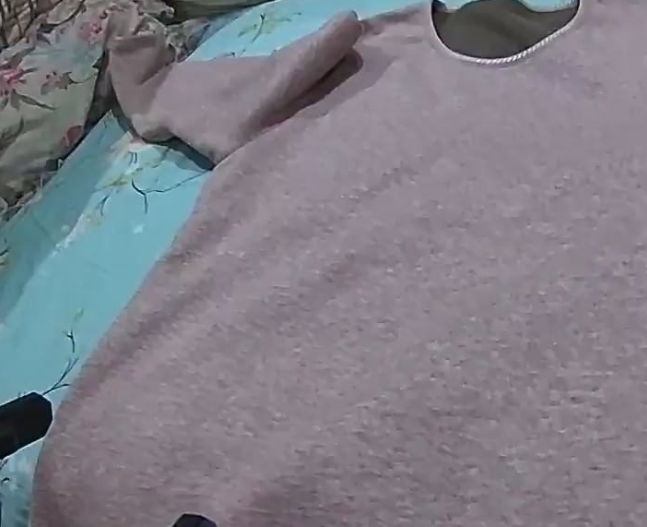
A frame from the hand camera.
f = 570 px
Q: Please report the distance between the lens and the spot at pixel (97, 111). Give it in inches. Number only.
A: 29.8
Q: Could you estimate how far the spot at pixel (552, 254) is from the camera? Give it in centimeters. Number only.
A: 26.8
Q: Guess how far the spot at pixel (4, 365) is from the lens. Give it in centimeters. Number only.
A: 43.0
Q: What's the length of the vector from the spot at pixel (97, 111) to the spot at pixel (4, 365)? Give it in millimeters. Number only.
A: 445
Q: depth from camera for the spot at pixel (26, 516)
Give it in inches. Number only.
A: 12.7
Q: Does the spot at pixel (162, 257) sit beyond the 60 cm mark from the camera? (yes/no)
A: no
